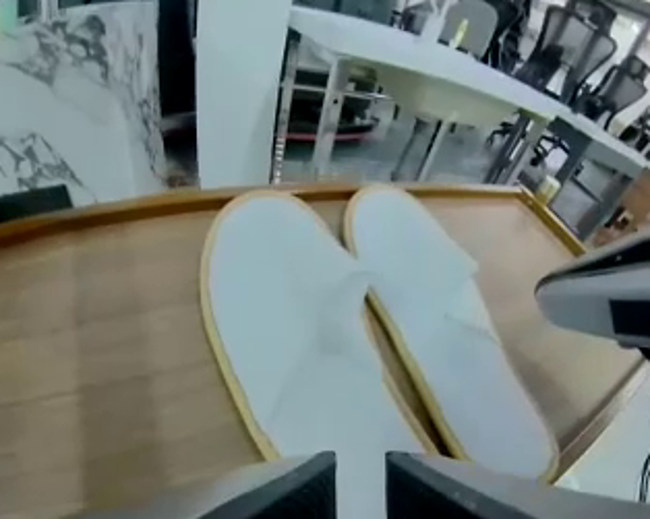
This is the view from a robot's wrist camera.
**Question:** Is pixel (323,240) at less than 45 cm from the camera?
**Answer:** Yep

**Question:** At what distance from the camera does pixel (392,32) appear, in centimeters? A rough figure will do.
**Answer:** 83 cm

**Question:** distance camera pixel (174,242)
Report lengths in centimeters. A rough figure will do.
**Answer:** 23 cm

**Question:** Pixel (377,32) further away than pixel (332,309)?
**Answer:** Yep

